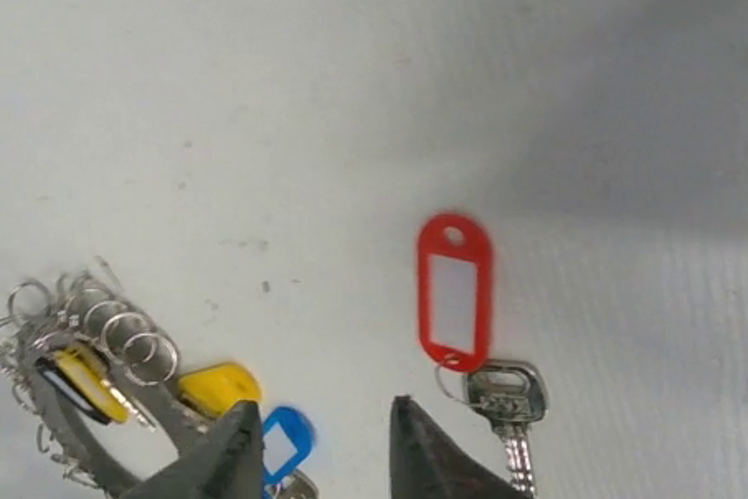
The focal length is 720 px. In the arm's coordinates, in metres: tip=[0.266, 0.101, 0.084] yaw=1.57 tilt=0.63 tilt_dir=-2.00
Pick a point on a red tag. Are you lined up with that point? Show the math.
Red tag: pixel (454, 253)
Going straight down, the gripper lands at: (456, 274)
Offset right in the image ≈ -0.002 m
Offset up in the image ≈ 0.006 m
Image right, in the arm's axes = (cos(yaw), sin(yaw)) = (cos(1.57), sin(1.57)) = (0.001, 1.000)
Image up, in the arm's axes = (-sin(yaw), cos(yaw)) = (-1.000, 0.001)
Move = offset right × image right + offset up × image up = -0.002 × (0.001, 1.000) + 0.006 × (-1.000, 0.001) = (-0.006, -0.002) m
Target = tip + move = (0.266, 0.101) + (-0.006, -0.002) = (0.260, 0.099) m
Length of the move = √((-0.006)² + (-0.002)²) = 0.006 m
Lined up (within 0.02 m)? 0.006 < 0.02, so yes
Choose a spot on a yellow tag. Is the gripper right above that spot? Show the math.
Yellow tag: pixel (220, 385)
Going straight down, the gripper lands at: (456, 274)
Offset right in the image ≈ -0.093 m
Offset up in the image ≈ -0.083 m
Image right, in the arm's axes = (cos(yaw), sin(yaw)) = (cos(1.57), sin(1.57)) = (0.001, 1.000)
Image up, in the arm's axes = (-sin(yaw), cos(yaw)) = (-1.000, 0.001)
Move = offset right × image right + offset up × image up = -0.093 × (0.001, 1.000) + (-0.083) × (-1.000, 0.001) = (0.083, -0.093) m
Target = tip + move = (0.266, 0.101) + (0.083, -0.093) = (0.349, 0.008) m
Length of the move = √(0.083² + (-0.093)²) = 0.125 m
Lined up (within 0.02 m)? 0.125 ≥ 0.02, so no
